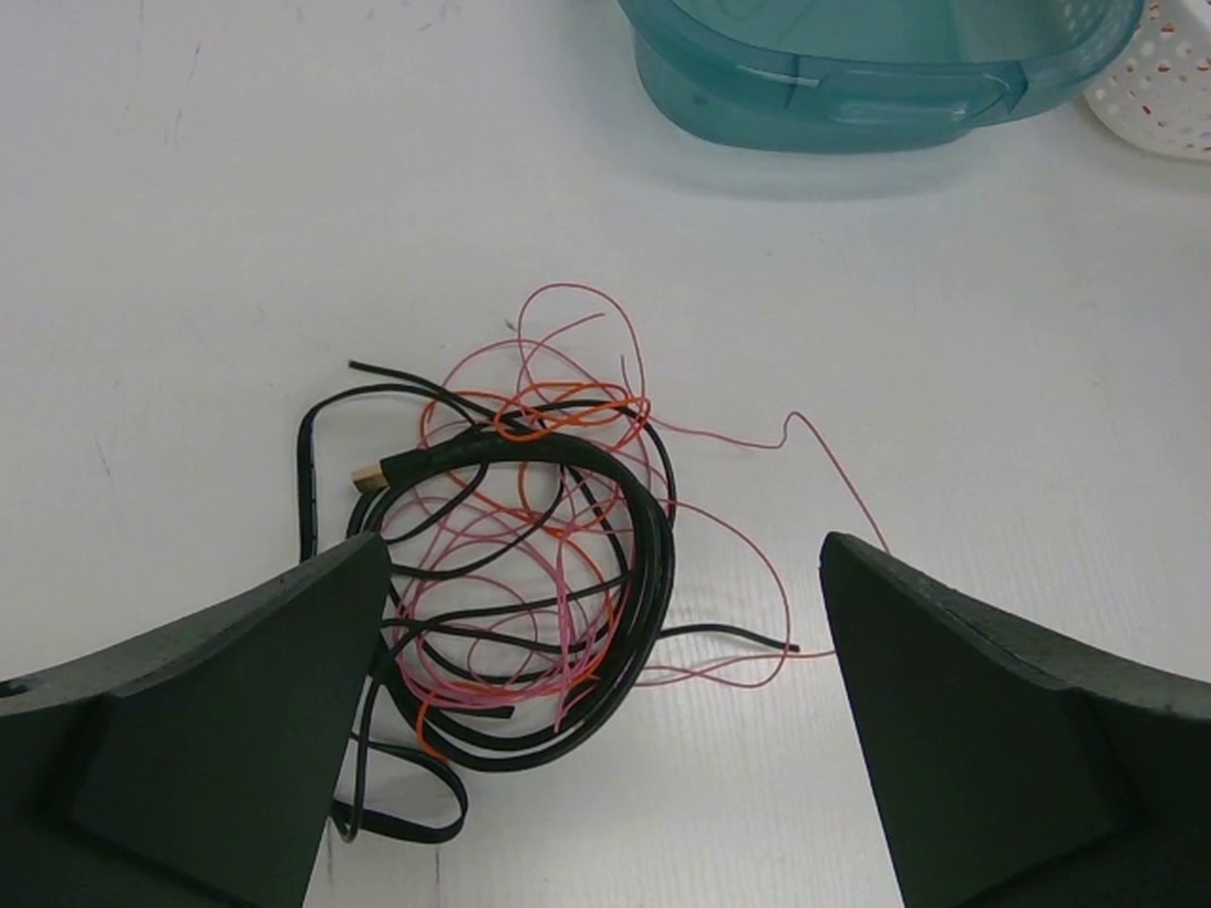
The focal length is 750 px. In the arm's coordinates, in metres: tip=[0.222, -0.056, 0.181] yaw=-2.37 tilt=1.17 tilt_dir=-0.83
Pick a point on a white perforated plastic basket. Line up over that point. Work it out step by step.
White perforated plastic basket: pixel (1155, 95)
Where the gripper would land: (576, 617)
Offset right in the image ≈ 0.286 m
Offset up in the image ≈ 0.258 m
Image right, in the arm's axes = (cos(yaw), sin(yaw)) = (cos(-2.37), sin(-2.37)) = (-0.717, -0.697)
Image up, in the arm's axes = (-sin(yaw), cos(yaw)) = (0.697, -0.717)
Move = offset right × image right + offset up × image up = 0.286 × (-0.717, -0.697) + 0.258 × (0.697, -0.717) = (-0.025, -0.384) m
New position = tip + move = (0.222, -0.056) + (-0.025, -0.384) = (0.197, -0.440) m
Length of the move = √((-0.025)² + (-0.384)²) = 0.385 m
Lined up already (within 0.02 m)? 0.385 ≥ 0.02, so no
